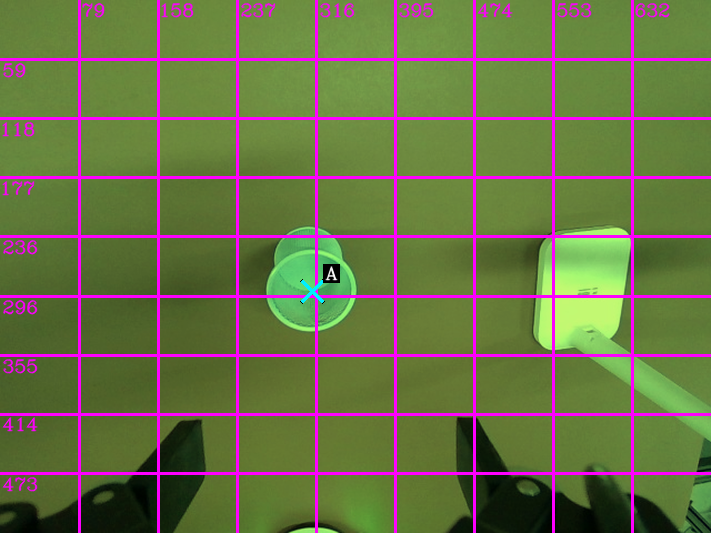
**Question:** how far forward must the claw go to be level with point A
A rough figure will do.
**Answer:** 0.36m in the pointing direction.

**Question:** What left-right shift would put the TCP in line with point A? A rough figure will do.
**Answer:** 0.04m left, more or less.

